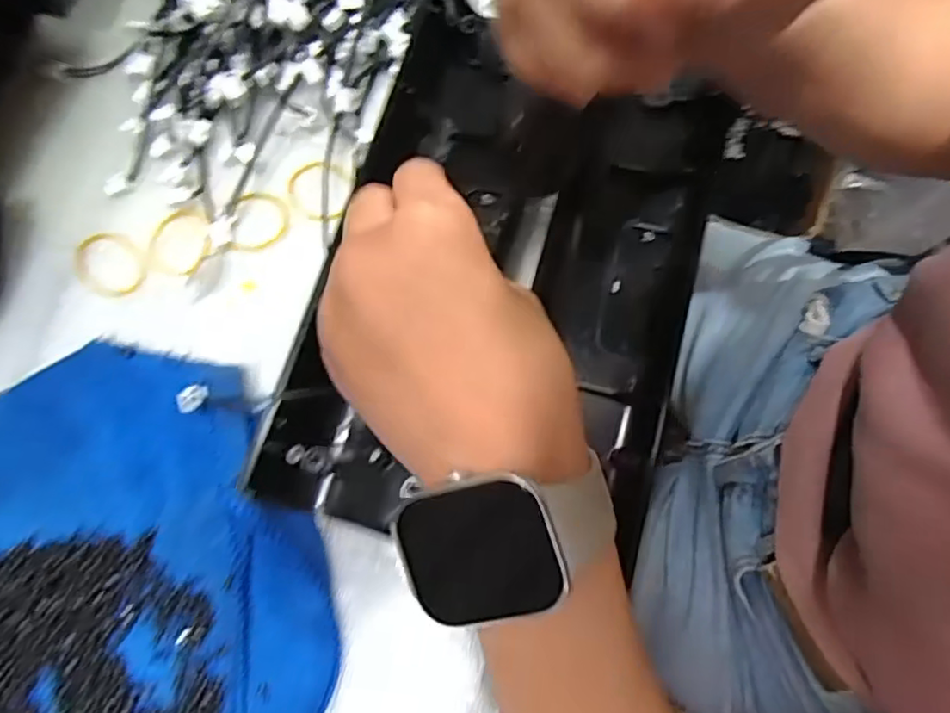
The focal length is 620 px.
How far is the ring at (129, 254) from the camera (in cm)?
27.2
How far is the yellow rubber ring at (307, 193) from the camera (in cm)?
28.7
